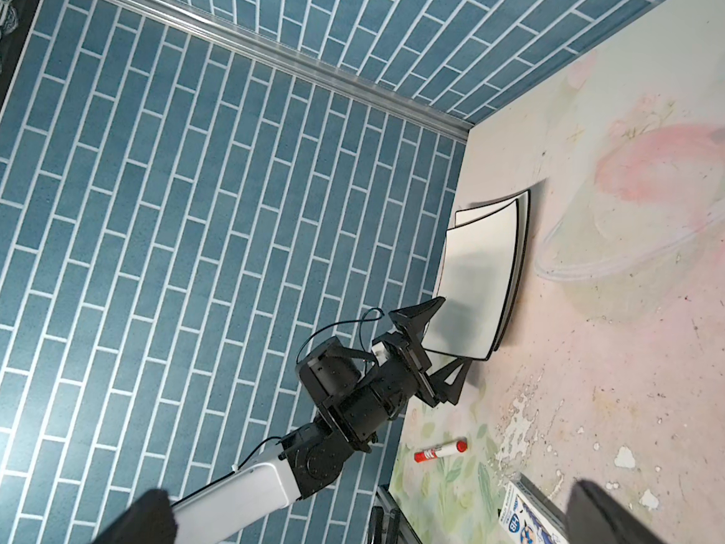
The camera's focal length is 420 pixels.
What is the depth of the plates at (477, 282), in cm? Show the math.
Physical span: about 24.1 cm
Edge pixels: (461, 357), (496, 200)
Span in pixels = sqrt((496 - 461)^2 + (357 - 200)^2) = 161 px
Depth = focal length * physical span / span in pixels = 420 * 24.1 / 161 = 62.9 cm
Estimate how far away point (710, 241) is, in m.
0.359
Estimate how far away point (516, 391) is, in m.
0.544
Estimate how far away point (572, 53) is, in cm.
63.3
